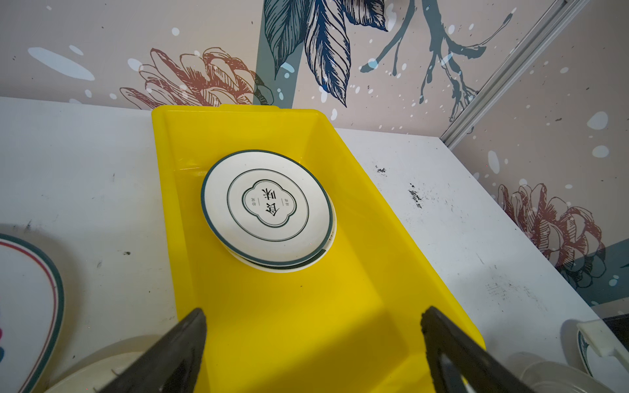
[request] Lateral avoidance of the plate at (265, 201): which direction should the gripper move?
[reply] right
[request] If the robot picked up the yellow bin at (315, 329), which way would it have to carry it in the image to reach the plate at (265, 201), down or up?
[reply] up
